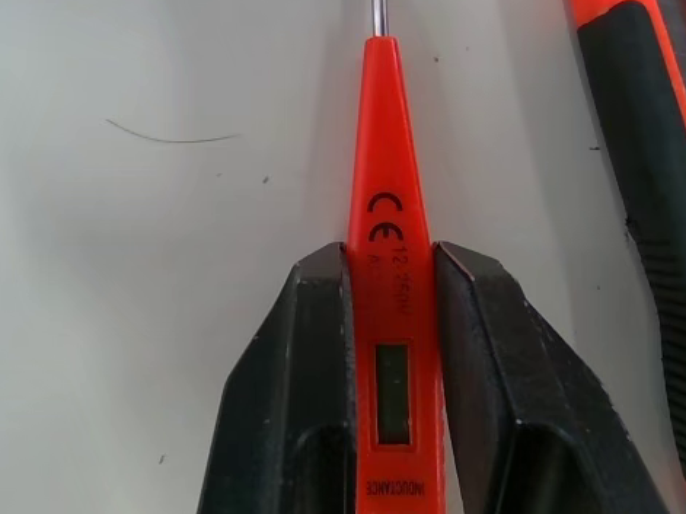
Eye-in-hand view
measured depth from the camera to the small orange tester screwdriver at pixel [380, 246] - 3.7 in
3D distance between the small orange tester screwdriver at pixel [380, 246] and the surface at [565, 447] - 1.7 in
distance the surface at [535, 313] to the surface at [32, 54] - 3.6 in
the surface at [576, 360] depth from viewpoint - 2.7 in
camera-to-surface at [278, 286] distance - 4.0 in
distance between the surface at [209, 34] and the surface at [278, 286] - 1.8 in
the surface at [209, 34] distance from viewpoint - 3.8 in
